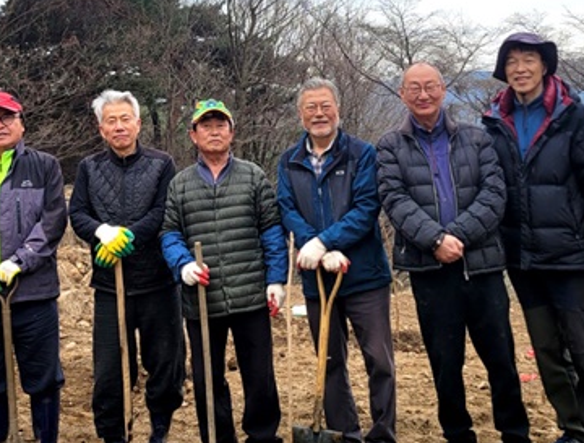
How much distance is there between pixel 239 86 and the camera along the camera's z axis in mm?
17683

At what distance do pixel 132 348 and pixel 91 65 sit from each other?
41.4ft

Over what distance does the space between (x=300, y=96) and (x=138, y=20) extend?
45.6 ft

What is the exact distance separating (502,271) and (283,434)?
1767mm

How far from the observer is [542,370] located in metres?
4.14

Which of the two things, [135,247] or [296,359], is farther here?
[296,359]

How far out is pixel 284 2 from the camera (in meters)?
17.9

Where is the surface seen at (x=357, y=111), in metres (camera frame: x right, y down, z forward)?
(1.54, -2.59, 18.22)

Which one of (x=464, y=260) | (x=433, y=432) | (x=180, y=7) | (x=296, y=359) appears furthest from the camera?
(x=180, y=7)

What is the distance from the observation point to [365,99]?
18574 millimetres

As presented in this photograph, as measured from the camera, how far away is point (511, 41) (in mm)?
3950

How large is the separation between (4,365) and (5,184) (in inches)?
38.5

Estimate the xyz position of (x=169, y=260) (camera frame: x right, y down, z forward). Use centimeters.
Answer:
(-63, 20, 389)

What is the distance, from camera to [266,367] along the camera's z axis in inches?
157

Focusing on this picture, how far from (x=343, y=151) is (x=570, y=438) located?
6.59 feet

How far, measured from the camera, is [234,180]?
13.3ft

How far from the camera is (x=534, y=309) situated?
159 inches

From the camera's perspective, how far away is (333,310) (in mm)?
4097

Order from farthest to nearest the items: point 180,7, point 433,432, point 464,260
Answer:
point 180,7, point 433,432, point 464,260

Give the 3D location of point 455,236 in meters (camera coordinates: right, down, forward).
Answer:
(0.79, 0.07, 3.75)

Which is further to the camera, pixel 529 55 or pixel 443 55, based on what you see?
pixel 443 55

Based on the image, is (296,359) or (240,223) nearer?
(240,223)

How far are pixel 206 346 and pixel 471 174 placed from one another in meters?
1.59
